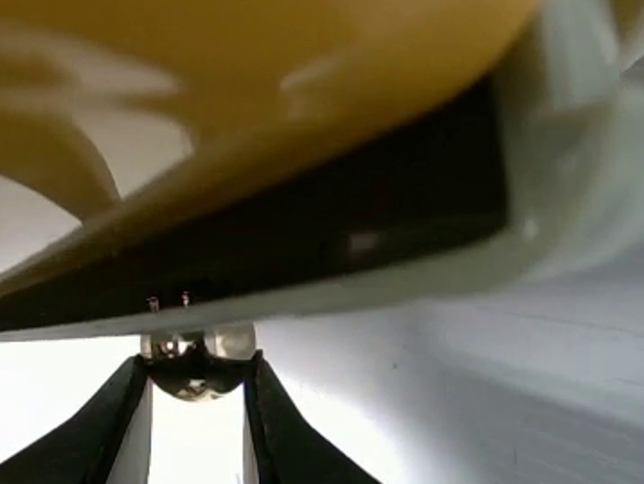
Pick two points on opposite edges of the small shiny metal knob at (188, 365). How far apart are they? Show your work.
True size ≈ 1.9 cm
Edge pixels: (148, 369), (248, 360)
Size in the image = sqrt((248 - 148)^2 + (369 - 360)^2) = 100 px
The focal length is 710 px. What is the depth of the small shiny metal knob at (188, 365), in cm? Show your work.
Depth = focal length * true size / size in the image = 710 * 1.9 / 100 = 13.5 cm
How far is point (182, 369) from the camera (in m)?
0.134
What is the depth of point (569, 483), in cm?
13.8
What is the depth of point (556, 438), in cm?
13.9
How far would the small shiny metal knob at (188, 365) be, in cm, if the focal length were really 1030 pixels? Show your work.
Depth = focal length * true size / size in the image = 1030 * 1.9 / 100 = 19.6 cm
